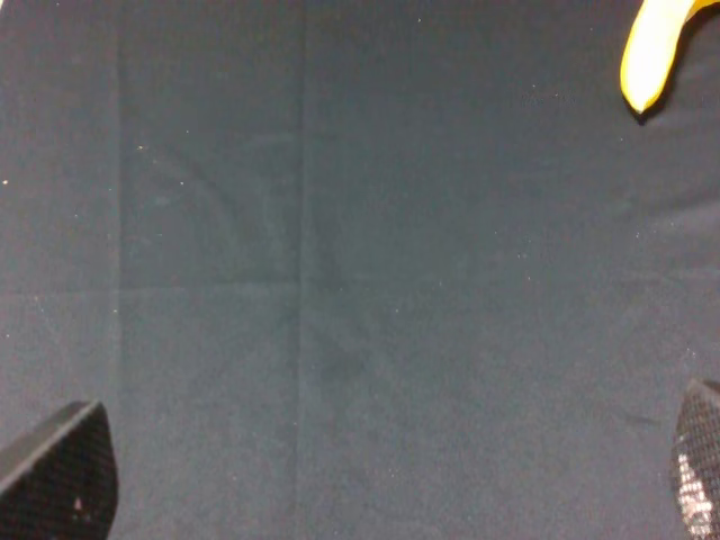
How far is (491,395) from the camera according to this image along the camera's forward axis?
14.25 inches

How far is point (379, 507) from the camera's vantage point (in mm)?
331

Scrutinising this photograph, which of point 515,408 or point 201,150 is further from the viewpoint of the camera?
point 201,150

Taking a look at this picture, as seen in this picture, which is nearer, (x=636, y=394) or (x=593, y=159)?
(x=636, y=394)

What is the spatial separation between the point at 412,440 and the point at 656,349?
0.475 ft

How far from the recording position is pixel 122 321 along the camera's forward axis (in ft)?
1.254

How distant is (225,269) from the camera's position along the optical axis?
0.400m

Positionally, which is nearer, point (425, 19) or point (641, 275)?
point (641, 275)

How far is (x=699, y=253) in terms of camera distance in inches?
16.13

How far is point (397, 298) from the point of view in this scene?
15.41 inches

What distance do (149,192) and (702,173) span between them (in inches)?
13.85

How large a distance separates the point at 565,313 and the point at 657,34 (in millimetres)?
215

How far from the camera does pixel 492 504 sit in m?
0.333

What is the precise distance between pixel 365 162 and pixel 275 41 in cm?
13.3

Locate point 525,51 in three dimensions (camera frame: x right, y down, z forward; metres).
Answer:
(0.121, -0.157, 0.502)

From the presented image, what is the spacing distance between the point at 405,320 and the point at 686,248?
176 millimetres

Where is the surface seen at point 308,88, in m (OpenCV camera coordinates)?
(-0.035, -0.125, 0.481)

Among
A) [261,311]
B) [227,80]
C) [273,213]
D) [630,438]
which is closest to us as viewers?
[630,438]

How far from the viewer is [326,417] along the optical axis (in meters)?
0.354

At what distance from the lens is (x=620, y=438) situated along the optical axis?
1.151 ft

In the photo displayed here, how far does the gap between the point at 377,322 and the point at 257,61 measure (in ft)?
0.744

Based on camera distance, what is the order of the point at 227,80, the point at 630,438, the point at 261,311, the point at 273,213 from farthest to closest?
1. the point at 227,80
2. the point at 273,213
3. the point at 261,311
4. the point at 630,438

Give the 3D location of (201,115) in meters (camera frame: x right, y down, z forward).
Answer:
(-0.107, -0.103, 0.466)
